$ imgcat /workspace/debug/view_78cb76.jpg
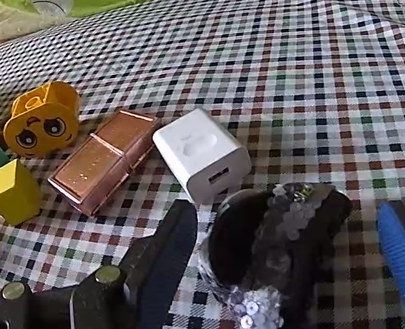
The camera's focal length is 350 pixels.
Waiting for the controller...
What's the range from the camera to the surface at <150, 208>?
18.9 centimeters.
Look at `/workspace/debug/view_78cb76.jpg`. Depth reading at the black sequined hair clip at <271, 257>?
10.7 centimeters.
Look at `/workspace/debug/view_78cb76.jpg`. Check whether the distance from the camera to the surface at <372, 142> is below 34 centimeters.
Yes.
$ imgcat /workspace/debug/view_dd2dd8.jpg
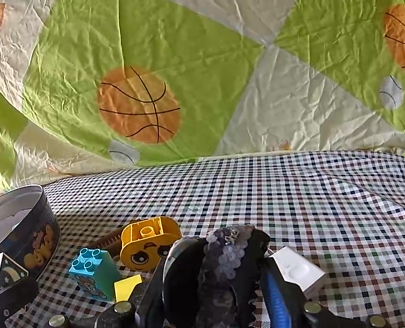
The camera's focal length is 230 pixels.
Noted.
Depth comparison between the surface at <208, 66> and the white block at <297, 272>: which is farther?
The surface at <208, 66>.
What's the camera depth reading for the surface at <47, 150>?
46.6 centimeters.
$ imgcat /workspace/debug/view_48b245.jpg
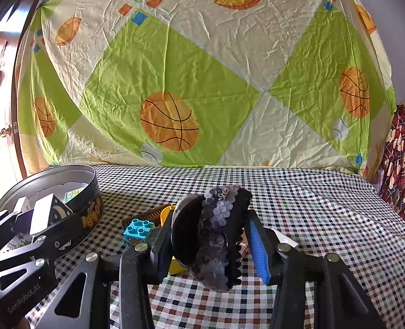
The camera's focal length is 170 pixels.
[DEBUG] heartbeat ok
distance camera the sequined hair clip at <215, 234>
9.3 centimeters.
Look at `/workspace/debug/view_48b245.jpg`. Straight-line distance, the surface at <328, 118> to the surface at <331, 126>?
2.7 centimeters.
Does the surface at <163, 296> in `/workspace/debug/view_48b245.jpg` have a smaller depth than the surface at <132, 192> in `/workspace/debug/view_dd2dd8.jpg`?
Yes.
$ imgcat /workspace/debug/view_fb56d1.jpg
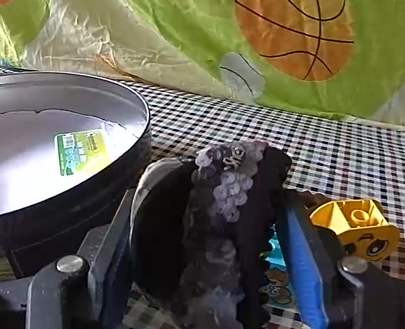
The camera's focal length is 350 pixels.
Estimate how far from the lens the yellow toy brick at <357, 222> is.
21.0 centimeters.
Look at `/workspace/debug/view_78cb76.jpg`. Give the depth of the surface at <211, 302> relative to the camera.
14.4 centimeters.
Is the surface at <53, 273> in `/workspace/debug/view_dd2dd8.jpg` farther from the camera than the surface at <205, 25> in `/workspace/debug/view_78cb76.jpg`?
No.
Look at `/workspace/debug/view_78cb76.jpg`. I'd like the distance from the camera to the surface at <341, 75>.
22.1 centimeters.
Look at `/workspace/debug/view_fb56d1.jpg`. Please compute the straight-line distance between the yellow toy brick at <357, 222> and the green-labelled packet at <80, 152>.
22.0 centimeters.
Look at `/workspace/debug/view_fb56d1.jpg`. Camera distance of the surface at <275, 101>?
46.4 centimeters.
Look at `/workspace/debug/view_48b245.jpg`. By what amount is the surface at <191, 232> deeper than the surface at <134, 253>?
2.6 centimeters.
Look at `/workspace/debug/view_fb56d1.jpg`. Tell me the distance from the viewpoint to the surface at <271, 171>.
11.2 centimeters.
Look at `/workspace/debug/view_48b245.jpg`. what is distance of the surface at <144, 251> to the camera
7.0 centimeters.
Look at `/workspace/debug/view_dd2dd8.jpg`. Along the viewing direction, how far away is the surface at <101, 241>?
23.8 centimeters.
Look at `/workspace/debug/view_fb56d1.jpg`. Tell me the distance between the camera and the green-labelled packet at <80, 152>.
27.7 centimeters.
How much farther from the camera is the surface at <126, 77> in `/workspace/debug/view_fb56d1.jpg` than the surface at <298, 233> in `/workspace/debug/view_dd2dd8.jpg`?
29.5 centimeters.
